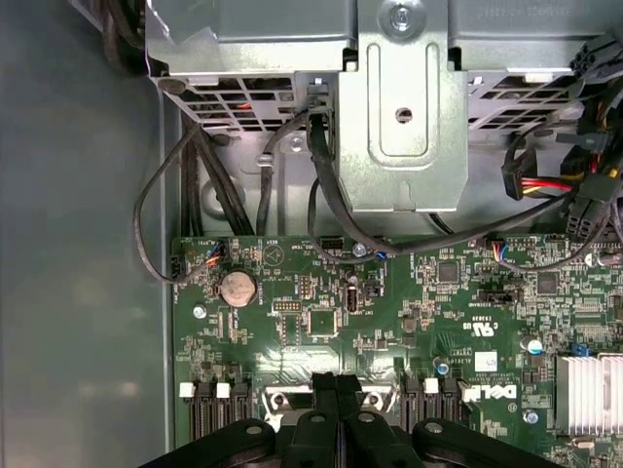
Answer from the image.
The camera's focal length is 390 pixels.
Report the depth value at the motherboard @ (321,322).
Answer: Looks like 22.7 centimeters.
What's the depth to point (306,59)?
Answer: Close to 14.5 centimeters.
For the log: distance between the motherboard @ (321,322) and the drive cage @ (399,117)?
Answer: About 12.9 centimeters apart.
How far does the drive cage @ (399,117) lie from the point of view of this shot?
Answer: Its depth is about 14.4 centimeters.
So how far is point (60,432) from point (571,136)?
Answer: Around 21.4 centimeters, point to point.
